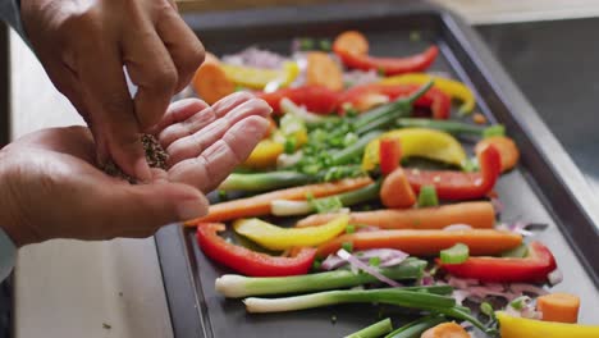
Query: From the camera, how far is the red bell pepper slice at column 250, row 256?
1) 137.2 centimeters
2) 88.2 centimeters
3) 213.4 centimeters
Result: 2)
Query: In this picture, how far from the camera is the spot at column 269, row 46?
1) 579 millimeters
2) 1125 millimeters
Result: 2)
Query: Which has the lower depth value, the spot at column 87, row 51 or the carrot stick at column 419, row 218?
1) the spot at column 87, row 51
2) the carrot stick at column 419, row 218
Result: 1)
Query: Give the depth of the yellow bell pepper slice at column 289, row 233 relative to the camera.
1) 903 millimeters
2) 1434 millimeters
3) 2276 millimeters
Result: 1)
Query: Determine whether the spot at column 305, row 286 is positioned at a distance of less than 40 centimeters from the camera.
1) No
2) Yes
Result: 1)
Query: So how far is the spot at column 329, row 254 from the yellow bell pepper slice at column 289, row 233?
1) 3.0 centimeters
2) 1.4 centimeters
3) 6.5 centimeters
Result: 1)
